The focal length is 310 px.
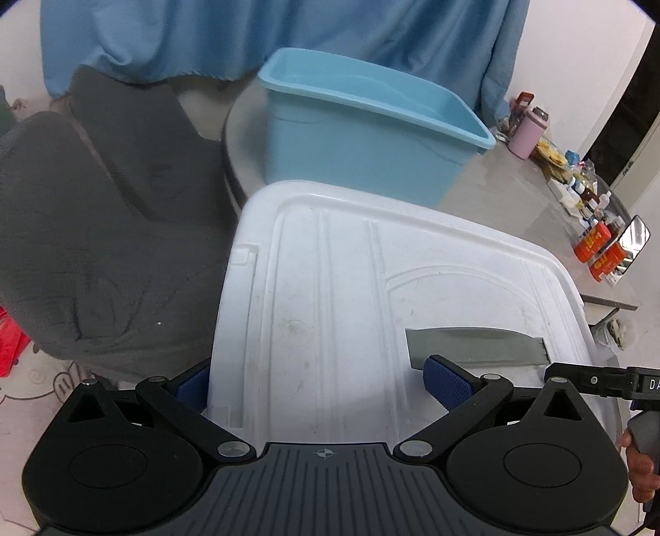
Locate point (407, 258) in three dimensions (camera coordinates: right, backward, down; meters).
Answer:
(0.050, -0.190, -0.017)

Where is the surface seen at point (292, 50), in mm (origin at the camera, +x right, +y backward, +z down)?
(-58, -398, -385)

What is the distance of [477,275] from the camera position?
20.5cm

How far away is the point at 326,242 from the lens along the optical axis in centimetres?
17.4

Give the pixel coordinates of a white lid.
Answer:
[371, 297]

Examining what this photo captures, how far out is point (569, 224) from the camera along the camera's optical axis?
66.7 centimetres

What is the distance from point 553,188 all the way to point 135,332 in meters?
1.196

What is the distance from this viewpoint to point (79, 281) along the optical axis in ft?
1.751

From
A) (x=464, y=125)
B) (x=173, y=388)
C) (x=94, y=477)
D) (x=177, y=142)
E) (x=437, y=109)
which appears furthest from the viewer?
(x=177, y=142)

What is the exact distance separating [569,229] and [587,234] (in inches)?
4.03

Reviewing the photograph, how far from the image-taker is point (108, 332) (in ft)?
1.762

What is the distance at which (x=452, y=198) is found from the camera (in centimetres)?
53.7

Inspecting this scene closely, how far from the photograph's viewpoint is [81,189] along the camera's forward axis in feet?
1.643

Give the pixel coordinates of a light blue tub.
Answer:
(363,140)

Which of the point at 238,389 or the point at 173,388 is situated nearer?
the point at 173,388

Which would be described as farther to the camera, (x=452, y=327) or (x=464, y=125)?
(x=464, y=125)

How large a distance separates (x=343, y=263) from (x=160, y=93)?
0.973m

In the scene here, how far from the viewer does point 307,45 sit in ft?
2.278
